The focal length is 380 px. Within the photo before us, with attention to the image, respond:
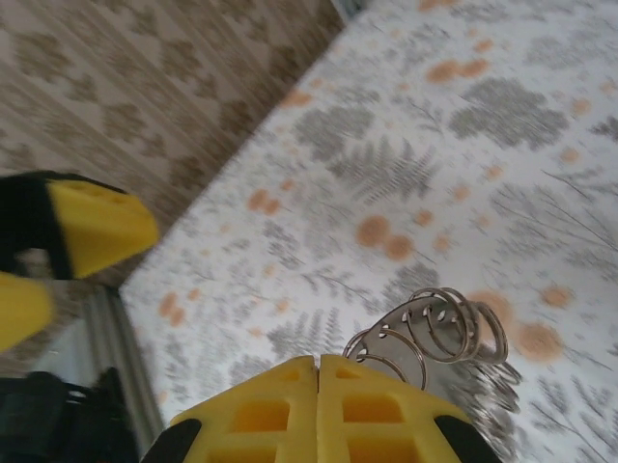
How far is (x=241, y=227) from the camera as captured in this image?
1.801 ft

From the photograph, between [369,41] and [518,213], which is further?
[369,41]

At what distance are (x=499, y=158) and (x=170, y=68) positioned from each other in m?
0.534

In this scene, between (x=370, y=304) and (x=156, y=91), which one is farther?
(x=156, y=91)

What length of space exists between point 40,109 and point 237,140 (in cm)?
31.9

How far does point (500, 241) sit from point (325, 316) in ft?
0.589

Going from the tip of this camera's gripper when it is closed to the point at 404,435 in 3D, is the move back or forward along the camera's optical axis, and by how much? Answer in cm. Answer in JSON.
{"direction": "back", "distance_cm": 3.5}

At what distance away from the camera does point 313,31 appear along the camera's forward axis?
73.9 centimetres

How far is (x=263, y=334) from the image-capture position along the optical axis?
1.384ft

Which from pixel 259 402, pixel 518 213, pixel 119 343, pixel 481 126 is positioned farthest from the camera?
pixel 119 343

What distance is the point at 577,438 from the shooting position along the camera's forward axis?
0.766 feet

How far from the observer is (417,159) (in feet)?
1.402

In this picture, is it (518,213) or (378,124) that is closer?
(518,213)

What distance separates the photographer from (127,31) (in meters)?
0.574

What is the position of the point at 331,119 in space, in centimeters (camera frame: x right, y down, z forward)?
(3.0, -16.8, 56.5)

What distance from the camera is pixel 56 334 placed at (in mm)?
698

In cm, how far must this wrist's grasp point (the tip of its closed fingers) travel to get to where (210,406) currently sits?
3.2

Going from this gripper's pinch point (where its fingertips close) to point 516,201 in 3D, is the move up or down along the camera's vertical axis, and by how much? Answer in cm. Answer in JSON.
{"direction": "up", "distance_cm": 6.3}

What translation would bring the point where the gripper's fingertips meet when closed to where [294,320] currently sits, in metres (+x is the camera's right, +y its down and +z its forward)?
(-0.019, 0.061, 0.313)

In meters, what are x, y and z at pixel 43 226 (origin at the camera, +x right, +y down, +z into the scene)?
(-0.150, -0.003, 0.209)

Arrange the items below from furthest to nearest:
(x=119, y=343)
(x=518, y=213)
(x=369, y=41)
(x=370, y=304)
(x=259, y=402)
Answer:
(x=369, y=41) > (x=119, y=343) > (x=370, y=304) > (x=518, y=213) > (x=259, y=402)

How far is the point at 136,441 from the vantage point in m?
0.443

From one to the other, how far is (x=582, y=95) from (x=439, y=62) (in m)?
0.191

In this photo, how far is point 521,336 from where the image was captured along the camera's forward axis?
10.98 inches

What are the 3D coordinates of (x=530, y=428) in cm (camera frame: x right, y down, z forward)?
(14.6, 13.2, 24.9)

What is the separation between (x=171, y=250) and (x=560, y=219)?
0.544 meters

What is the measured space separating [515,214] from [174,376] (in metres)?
0.423
